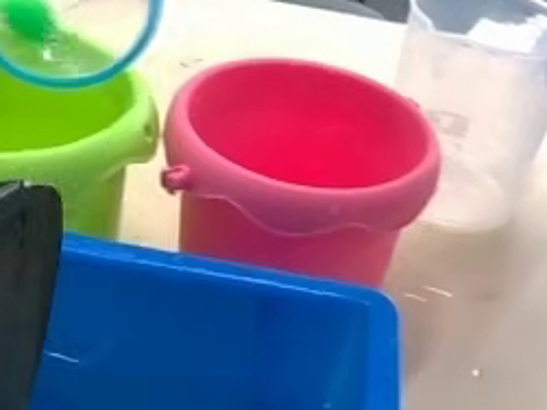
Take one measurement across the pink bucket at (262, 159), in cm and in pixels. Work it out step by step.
True size ≈ 10.4 cm
Edges: (165, 142), (435, 191)
Size in pixels = √((435 − 165)² + (191 − 142)²) = 274 px
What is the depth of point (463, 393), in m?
0.369
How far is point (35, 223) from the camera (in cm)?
9.2
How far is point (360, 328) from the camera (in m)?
0.275
